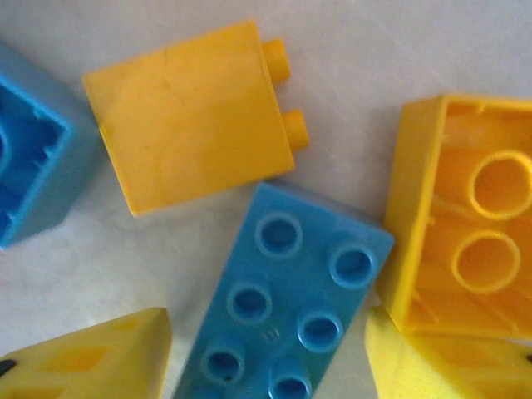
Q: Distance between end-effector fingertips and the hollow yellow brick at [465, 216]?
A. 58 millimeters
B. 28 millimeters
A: A. 58 millimeters
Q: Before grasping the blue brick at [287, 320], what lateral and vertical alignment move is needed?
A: 4 millimeters right / 16 millimeters up.
